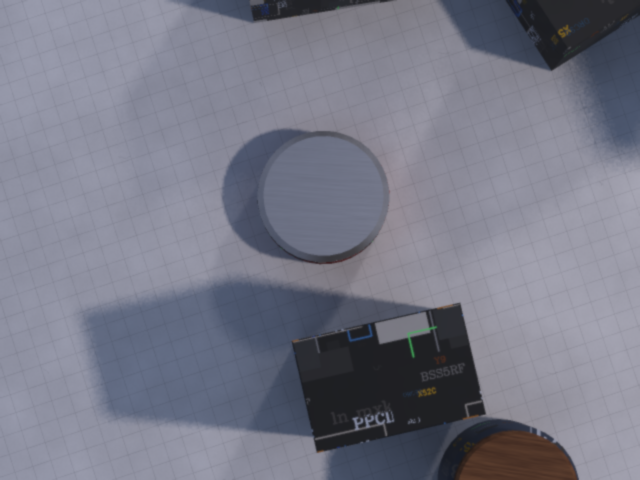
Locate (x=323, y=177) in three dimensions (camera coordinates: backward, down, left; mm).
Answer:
(-1097, -40, -2)

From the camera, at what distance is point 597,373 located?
1124 millimetres

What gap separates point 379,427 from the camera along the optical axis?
3.125 feet

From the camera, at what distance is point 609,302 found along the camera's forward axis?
1.127 meters

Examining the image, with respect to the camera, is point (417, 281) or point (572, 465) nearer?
point (572, 465)

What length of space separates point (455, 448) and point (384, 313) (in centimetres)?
10.9

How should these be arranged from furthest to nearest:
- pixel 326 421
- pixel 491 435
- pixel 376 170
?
pixel 376 170
pixel 491 435
pixel 326 421

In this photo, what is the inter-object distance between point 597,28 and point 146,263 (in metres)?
0.329

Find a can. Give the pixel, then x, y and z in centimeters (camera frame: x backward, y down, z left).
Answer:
[323, 197], at (-109.6, -2.7, -0.2)

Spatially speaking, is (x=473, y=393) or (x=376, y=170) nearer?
(x=473, y=393)

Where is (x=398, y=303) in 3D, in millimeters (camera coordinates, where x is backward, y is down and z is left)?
(-1127, 42, -52)

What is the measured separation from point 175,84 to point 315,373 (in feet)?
0.888

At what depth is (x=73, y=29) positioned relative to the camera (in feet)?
3.733

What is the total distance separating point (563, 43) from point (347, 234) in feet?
0.596

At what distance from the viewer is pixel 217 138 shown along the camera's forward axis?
1133 millimetres

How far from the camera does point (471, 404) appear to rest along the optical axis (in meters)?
0.953

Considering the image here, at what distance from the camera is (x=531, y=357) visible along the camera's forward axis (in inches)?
44.27

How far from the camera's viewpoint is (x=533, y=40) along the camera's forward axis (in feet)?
3.713
